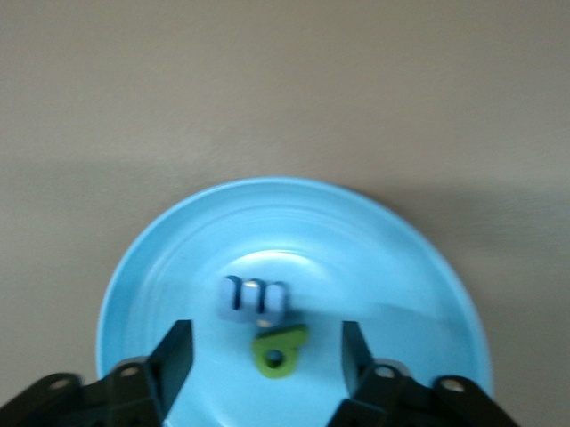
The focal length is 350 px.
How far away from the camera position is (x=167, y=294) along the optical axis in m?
0.194

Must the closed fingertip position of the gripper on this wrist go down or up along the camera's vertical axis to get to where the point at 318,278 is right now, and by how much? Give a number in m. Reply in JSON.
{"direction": "up", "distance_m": 0.030}

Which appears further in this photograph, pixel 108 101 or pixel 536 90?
pixel 108 101

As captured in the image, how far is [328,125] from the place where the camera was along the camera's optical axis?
18.5cm

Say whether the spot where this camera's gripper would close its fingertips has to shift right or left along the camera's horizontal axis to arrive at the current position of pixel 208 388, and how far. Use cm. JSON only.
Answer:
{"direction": "left", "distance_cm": 3.6}

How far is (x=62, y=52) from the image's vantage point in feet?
0.687

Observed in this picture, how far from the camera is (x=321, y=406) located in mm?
188

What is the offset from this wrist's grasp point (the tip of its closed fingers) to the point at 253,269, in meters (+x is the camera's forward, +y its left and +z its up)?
(0.025, 0.009, 0.034)

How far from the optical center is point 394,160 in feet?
0.590

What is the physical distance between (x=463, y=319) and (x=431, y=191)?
0.064 metres

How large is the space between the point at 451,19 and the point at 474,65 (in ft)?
0.086

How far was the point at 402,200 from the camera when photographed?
0.592ft

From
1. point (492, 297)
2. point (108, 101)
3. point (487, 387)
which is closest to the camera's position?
point (487, 387)

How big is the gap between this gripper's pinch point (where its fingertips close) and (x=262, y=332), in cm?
2.6

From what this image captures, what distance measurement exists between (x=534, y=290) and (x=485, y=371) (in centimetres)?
5.1

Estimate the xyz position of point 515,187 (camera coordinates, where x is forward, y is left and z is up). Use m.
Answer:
(0.171, -0.114, 0.015)

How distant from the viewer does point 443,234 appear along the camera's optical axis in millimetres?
178

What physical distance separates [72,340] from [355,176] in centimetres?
20.5

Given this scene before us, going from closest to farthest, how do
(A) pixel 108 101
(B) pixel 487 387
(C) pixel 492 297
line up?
(B) pixel 487 387 → (C) pixel 492 297 → (A) pixel 108 101

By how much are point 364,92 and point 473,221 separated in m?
0.087

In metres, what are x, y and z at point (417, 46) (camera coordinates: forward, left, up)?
(0.175, -0.066, 0.087)

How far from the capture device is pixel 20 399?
0.096m

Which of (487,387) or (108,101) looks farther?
(108,101)

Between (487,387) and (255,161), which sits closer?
(487,387)

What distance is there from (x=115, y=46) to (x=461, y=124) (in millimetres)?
200

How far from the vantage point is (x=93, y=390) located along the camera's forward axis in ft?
0.356

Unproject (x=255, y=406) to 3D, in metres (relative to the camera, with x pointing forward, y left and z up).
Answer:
(0.195, 0.019, -0.108)
